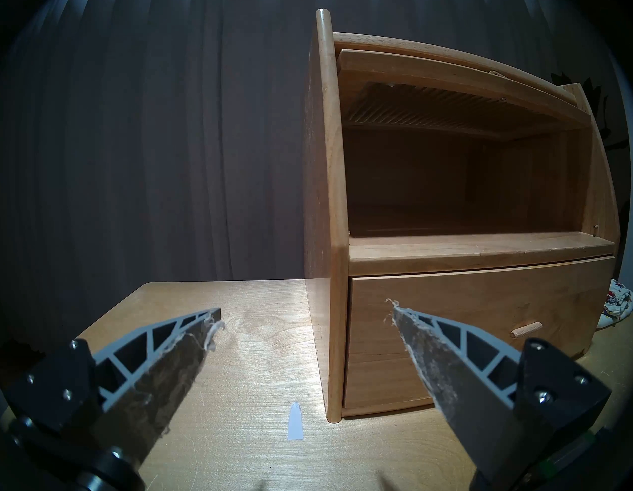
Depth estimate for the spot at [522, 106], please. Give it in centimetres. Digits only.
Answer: 23.2
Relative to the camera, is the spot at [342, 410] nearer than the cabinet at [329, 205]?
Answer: No
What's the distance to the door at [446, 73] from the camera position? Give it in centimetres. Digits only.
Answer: 20.0
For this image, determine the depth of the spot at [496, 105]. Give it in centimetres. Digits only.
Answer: 24.5
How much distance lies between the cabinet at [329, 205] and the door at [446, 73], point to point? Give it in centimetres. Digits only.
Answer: 17.3
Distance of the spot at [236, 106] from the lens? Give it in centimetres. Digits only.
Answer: 94.6
